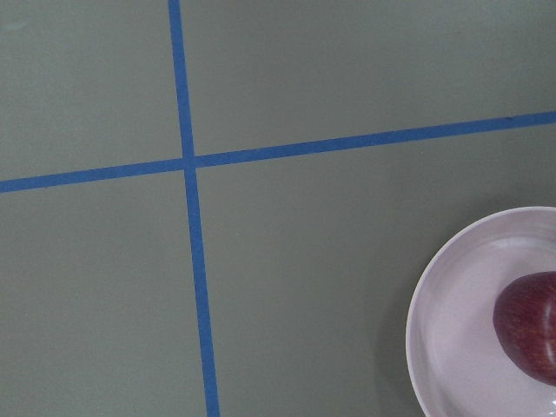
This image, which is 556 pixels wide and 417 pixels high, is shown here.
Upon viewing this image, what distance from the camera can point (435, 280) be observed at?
0.31 m

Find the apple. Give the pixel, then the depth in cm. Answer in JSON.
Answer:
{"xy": [530, 327], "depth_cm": 26.2}

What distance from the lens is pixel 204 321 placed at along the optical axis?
0.33 m

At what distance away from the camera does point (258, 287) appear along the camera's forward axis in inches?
13.01

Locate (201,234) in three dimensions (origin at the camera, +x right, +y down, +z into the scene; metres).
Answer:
(-0.064, 0.020, 0.336)

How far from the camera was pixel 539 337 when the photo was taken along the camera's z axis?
0.26 meters

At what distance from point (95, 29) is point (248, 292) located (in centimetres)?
26.7

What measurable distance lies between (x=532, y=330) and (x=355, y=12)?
0.28 meters

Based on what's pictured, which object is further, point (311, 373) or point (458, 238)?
point (311, 373)

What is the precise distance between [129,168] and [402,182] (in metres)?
0.23

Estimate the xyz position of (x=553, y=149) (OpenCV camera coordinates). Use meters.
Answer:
(0.226, -0.050, 0.329)

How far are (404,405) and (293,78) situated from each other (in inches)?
11.07

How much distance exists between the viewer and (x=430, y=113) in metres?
0.34

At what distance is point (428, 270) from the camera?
0.984ft

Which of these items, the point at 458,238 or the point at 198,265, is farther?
the point at 198,265

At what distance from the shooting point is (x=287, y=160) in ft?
1.11

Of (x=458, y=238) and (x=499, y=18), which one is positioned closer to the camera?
(x=458, y=238)

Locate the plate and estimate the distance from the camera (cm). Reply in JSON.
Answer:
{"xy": [452, 321], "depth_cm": 31.5}

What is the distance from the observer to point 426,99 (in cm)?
33.8
